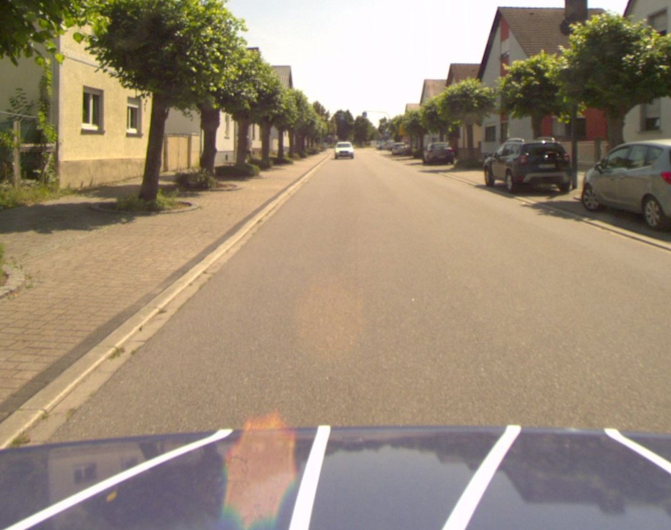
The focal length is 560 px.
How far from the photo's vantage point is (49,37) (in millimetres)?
5198

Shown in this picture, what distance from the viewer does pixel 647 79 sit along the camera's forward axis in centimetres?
1297

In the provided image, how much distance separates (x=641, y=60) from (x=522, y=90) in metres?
6.90

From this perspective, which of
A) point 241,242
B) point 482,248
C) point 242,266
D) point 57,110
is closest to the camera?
point 242,266

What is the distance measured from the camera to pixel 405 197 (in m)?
16.3

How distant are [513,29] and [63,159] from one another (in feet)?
91.3

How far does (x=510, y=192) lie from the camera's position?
677 inches

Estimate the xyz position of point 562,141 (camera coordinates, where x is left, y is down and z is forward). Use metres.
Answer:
(-11.36, -6.24, 27.66)

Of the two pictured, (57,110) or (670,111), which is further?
(670,111)

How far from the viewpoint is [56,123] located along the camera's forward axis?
14.3 meters

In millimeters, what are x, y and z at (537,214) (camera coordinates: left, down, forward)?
(-4701, -1224, 13213)

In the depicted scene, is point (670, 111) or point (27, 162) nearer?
point (27, 162)

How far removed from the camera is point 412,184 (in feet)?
69.4

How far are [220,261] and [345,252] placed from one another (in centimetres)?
187

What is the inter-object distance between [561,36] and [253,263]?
30.8 metres

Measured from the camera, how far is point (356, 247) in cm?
906

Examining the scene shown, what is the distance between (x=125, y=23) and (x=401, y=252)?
7611mm

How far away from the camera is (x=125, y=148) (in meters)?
18.8

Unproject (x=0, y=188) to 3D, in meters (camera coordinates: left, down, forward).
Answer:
(7.41, -1.72, 12.14)

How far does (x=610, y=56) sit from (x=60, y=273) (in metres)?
13.3

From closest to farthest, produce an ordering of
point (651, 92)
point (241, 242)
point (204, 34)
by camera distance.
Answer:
point (241, 242)
point (204, 34)
point (651, 92)

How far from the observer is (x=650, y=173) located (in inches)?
390
